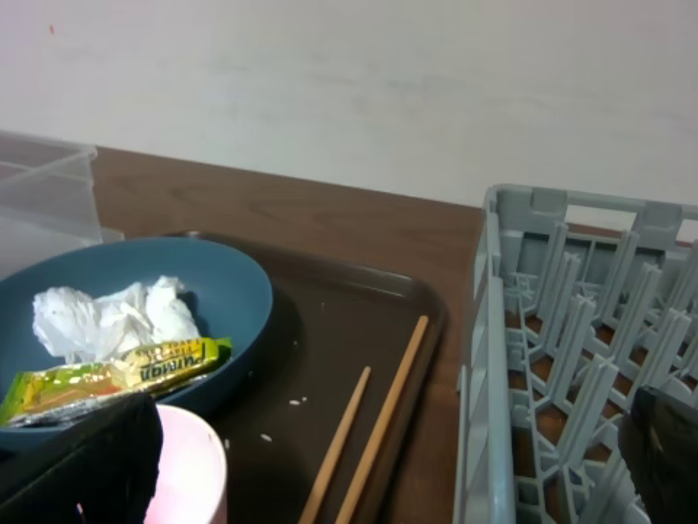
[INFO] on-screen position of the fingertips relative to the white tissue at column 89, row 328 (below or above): below
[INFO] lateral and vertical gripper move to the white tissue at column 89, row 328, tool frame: left: 0.210 m and down: 0.111 m
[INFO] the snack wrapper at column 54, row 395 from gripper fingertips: 0.272 m
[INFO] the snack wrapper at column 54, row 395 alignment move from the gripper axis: left: 0.197 m and down: 0.118 m
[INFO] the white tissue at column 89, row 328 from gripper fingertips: 0.316 m
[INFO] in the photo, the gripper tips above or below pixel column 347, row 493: above
